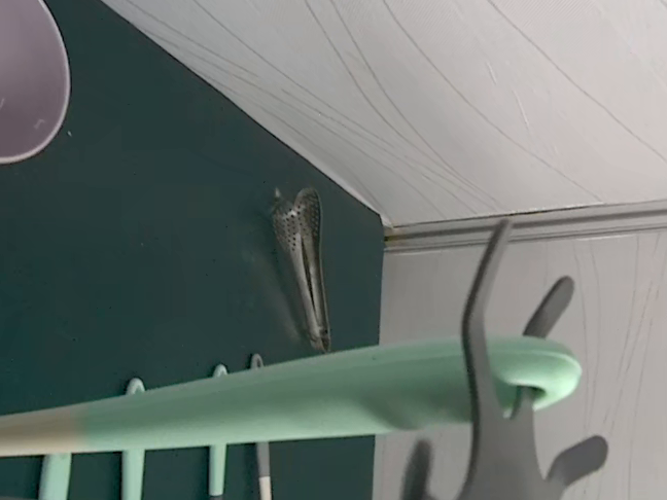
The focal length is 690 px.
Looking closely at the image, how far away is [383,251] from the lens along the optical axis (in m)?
0.98

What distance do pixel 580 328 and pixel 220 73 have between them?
1.750 ft

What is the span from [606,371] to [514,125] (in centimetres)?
33.8

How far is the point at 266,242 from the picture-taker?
0.73 meters

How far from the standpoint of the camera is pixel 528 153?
0.77 metres

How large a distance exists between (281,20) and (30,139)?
236 mm

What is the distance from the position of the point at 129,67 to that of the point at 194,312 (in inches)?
7.86

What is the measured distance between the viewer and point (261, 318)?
2.359 feet

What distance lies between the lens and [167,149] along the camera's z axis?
0.62m

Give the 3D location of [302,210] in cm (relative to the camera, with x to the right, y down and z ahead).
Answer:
(-2.9, -3.8, 75.2)

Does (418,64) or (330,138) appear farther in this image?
(330,138)

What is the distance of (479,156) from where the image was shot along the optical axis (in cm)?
78.4

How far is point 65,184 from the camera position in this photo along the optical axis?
52.9cm

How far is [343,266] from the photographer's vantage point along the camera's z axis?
870 mm

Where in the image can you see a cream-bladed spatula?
(242,414)

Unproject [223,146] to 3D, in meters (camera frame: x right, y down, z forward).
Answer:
(-0.101, -0.091, 0.689)
